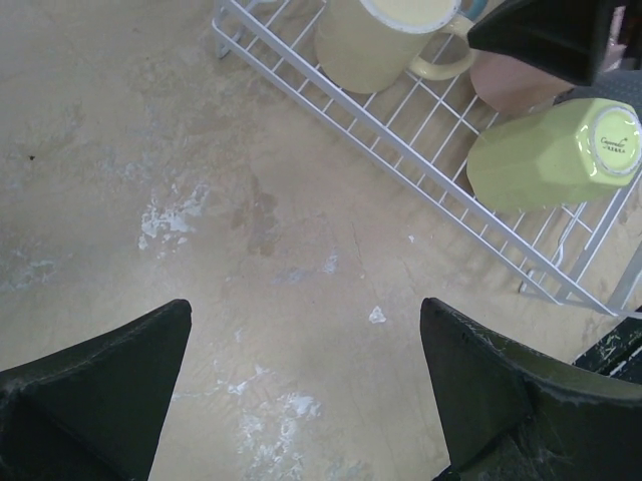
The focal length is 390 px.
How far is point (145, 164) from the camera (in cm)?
33.8
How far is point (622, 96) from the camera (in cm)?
32.0
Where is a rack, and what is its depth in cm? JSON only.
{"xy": [401, 170], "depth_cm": 39.4}
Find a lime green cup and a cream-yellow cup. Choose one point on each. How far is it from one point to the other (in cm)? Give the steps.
Lime green cup: pixel (552, 151), depth ≈ 27.3 cm
Cream-yellow cup: pixel (376, 40), depth ≈ 25.8 cm
Offset across the image ≈ 14.4 cm
Depth offset = 27.3 - 25.8 = 1.5 cm
Distance = sqrt(offset across the image^2 + depth offset^2) = sqrt(14.4^2 + 1.5^2) = 14.5 cm
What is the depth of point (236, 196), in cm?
35.6
